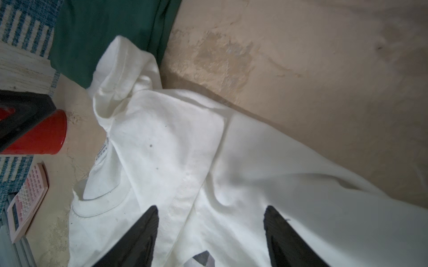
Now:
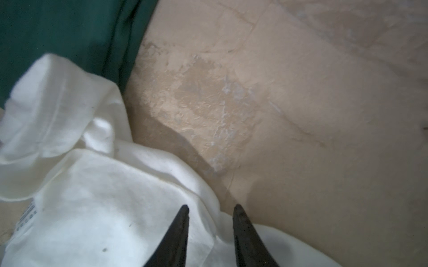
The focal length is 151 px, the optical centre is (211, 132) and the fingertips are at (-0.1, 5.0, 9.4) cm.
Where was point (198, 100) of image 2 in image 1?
[210, 62]
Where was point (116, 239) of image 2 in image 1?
[157, 137]
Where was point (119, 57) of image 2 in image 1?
[157, 41]
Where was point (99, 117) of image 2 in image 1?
[143, 75]
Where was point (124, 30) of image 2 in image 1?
[160, 22]
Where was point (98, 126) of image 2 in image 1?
[143, 79]
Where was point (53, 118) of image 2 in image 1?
[122, 70]
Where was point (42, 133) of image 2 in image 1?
[117, 78]
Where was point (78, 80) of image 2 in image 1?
[133, 50]
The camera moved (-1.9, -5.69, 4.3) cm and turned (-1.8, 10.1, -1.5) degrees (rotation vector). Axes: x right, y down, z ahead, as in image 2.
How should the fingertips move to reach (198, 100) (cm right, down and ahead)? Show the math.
Same point in image 1: (210, 62)
Lens distortion: small
Without the rotation = (210, 62) rotated by (1.8, -10.1, 1.5) degrees = (185, 55)
Shift in y = 55 − 100 = -45 px
Pixels from centre = 55 − 132 = -77 px
Depth = (focal length × move down − pixels from centre × move ahead) / shift = (151 × (-5.69) − (-77) × 4.3) / (-45) = (-859.19 − (-331.1)) / (-45) = -528.09 / (-45) = 11.7 cm
Right of the camera ≈ -1.0 cm
Down from the camera ≈ -2.3 cm
Offset = (right, down, depth) − fingertips = (-1.0, -2.3, 11.7) − (-0.1, 5.0, 9.4) = (-0.9, -7.3, 2.3) cm
Between the fingers? no
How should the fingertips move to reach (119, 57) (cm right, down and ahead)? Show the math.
Same point in image 1: (157, 41)
Lens distortion: small, but non-square pixels can throw off triangulation
Depth ≈ 13.4 cm
Right of the camera ≈ -8.3 cm
Down from the camera ≈ -6.2 cm
Offset = (right, down, depth) − fingertips = (-8.3, -6.2, 13.4) − (-0.1, 5.0, 9.4) = (-8.2, -11.2, 4.0) cm
Between the fingers? no
